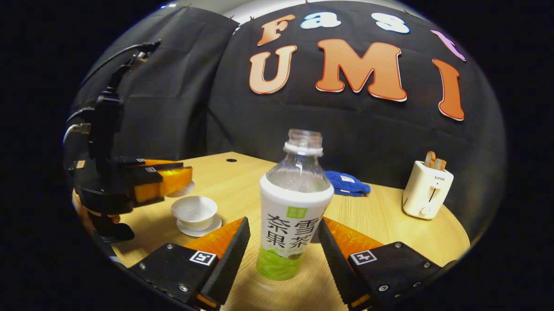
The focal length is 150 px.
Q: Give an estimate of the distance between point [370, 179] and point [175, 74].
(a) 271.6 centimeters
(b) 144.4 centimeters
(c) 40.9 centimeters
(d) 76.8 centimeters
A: b
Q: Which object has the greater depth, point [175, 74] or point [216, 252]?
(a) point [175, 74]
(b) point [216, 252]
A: a
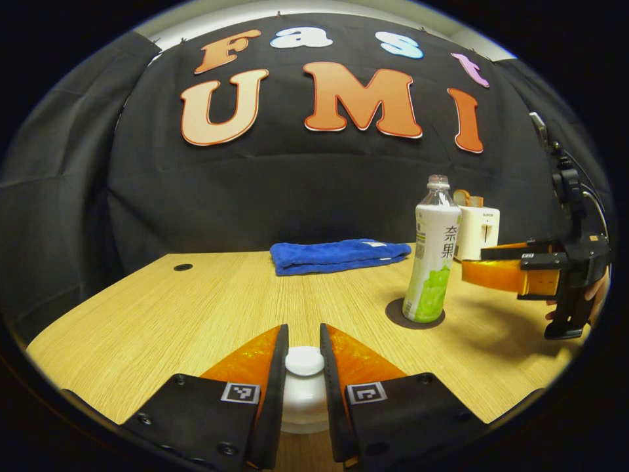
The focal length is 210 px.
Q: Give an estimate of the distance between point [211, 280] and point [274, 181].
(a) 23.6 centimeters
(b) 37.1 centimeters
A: b
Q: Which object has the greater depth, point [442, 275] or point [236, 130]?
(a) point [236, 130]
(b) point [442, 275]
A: a
